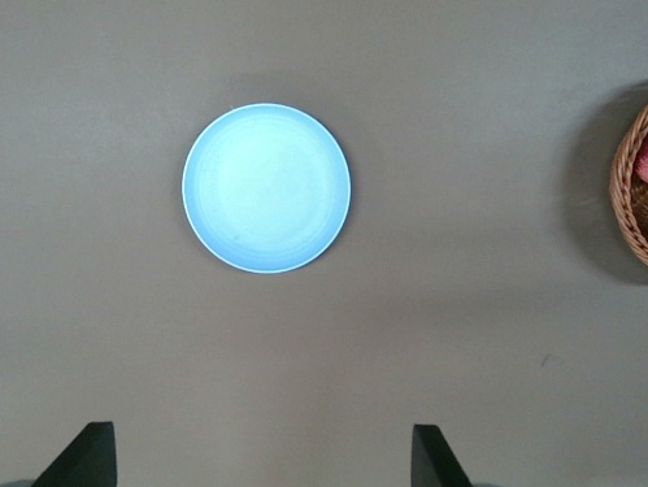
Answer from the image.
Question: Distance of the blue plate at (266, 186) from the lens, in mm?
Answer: 609 mm from the camera.

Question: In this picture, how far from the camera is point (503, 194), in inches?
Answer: The depth is 25 in.

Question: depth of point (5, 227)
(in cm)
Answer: It's about 61 cm away.

